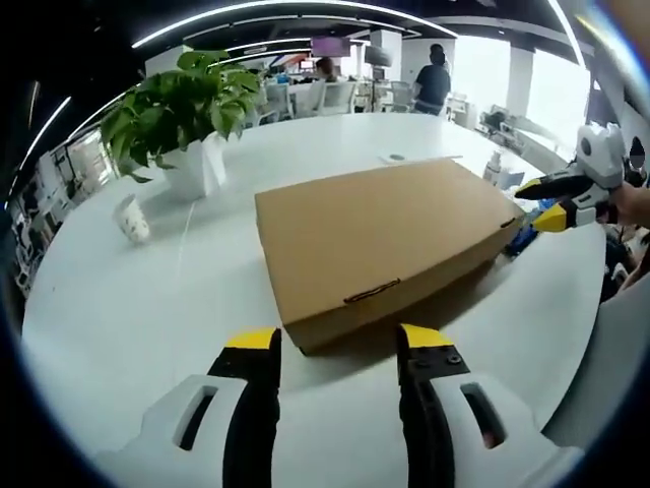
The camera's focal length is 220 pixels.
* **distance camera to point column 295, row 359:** 18 centimetres
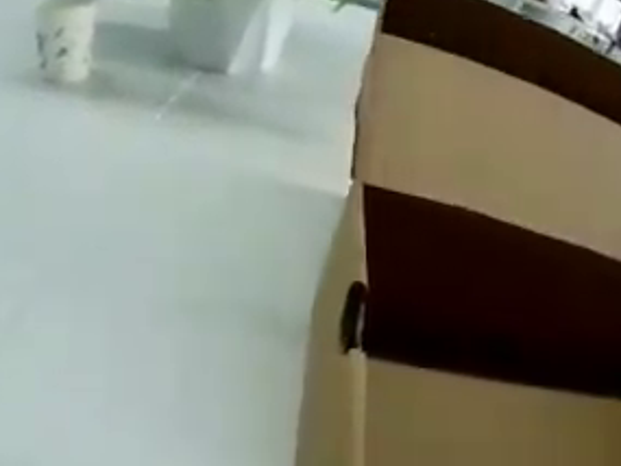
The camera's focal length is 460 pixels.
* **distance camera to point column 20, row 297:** 22 centimetres
